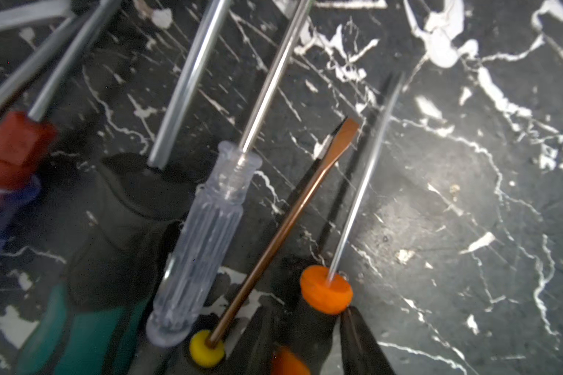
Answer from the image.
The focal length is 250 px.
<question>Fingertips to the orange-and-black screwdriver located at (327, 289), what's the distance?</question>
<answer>17 millimeters</answer>
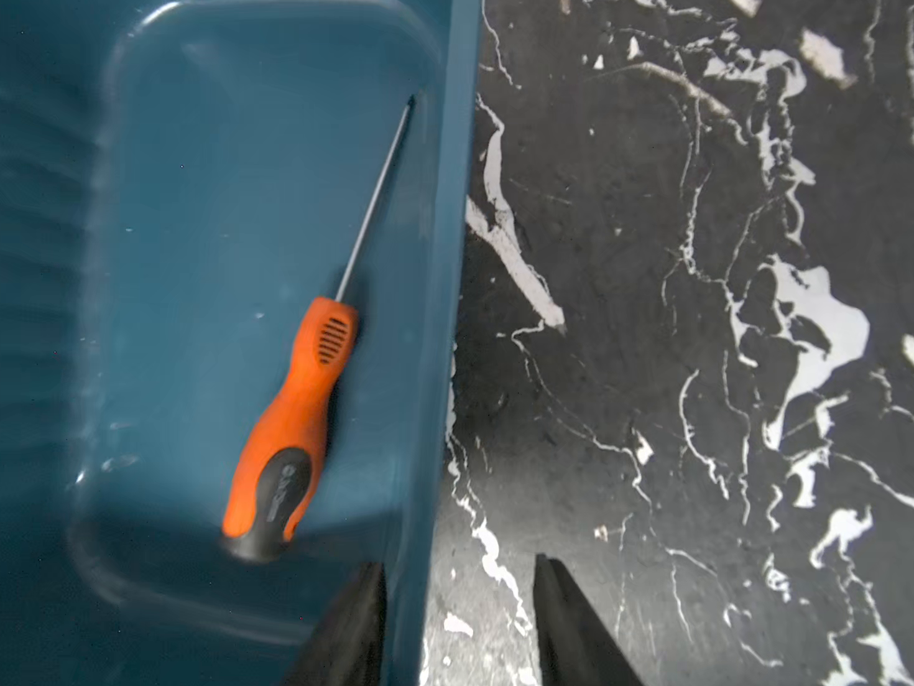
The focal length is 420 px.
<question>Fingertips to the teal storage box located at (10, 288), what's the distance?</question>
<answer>183 millimeters</answer>
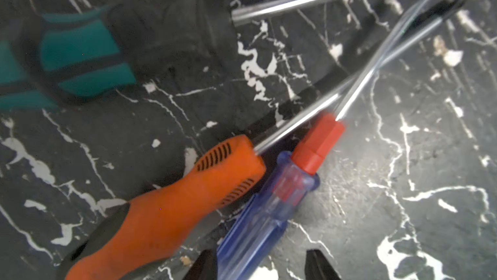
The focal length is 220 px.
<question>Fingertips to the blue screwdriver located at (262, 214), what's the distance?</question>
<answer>20 millimeters</answer>
